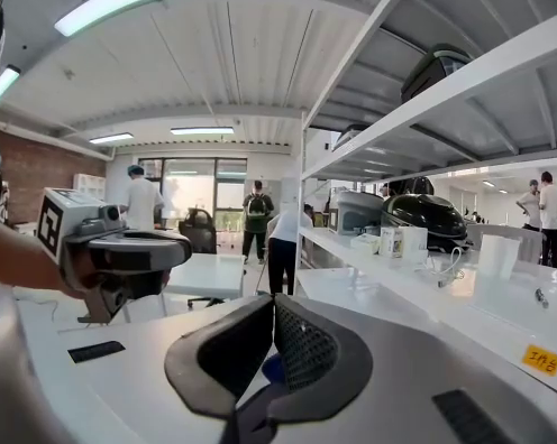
I'd like the distance from the camera to pixel (221, 283). (Unit: feet)
=> 2.9 ft.
How far is pixel (171, 91) from where the picture was taken, in feet?
=> 6.4 ft.
Report the point-to-point distance between pixel (171, 91) and pixel (238, 281). (Unit: feet)
=> 9.7 ft.
Need depth of pixel (366, 242) from the camera. (Unit: feet)
=> 1.9 ft.
Range to pixel (238, 281), in feet?
=> 3.0 ft.
